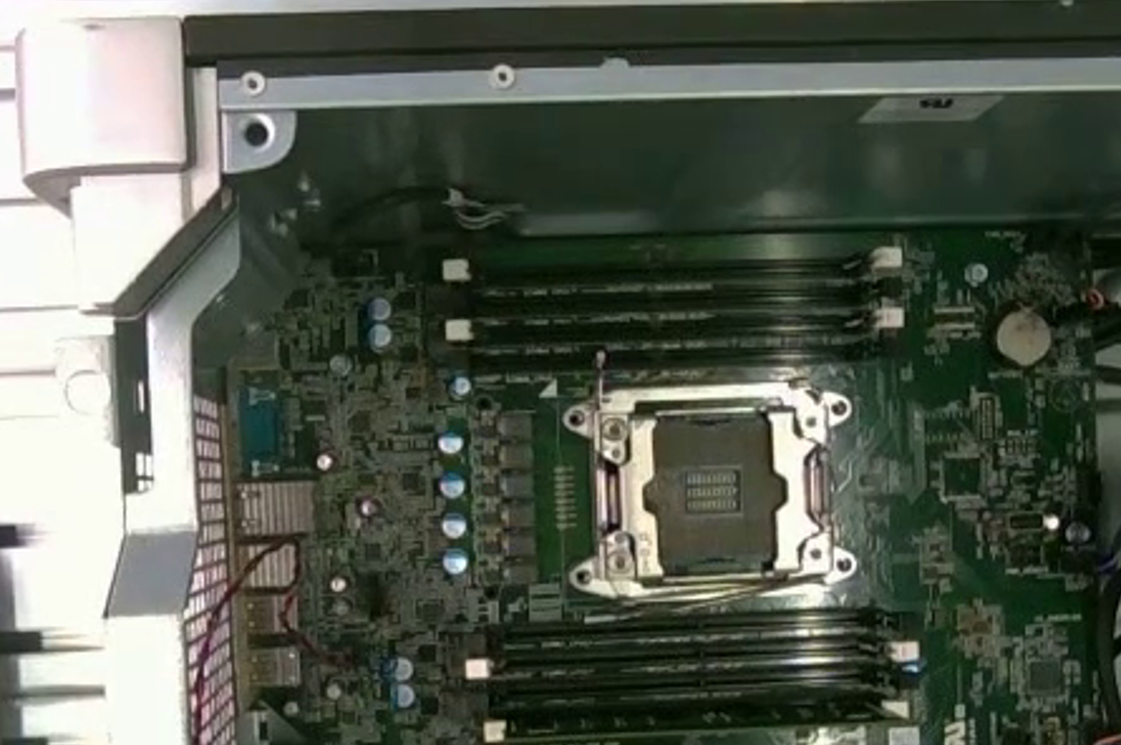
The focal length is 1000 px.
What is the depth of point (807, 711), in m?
0.35
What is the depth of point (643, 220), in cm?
32.9
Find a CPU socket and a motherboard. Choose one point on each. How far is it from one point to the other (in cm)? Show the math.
CPU socket: pixel (711, 474), depth ≈ 34.8 cm
Motherboard: pixel (694, 537), depth ≈ 34.9 cm
Offset in the image plane ≈ 2.3 cm
Depth offset = 34.9 - 34.8 = 0.1 cm
Distance = √(offset in the image plane² + depth offset²) = √(2.3² + 0.1²) = 2.3 cm
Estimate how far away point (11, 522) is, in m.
0.36
